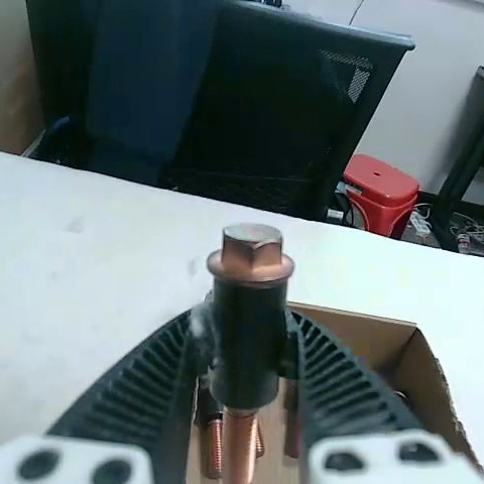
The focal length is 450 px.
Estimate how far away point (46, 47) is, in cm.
63.1
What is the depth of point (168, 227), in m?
0.46
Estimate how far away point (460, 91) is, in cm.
221.6
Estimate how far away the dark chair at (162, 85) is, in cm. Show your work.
Physical span: about 49.9 cm
Edges: (34, 57), (365, 129)
Span in pixels = sqrt((365 - 34)^2 + (129 - 57)^2) = 339 px
Depth = focal length * physical span / span in pixels = 450 * 49.9 / 339 = 66.2 cm
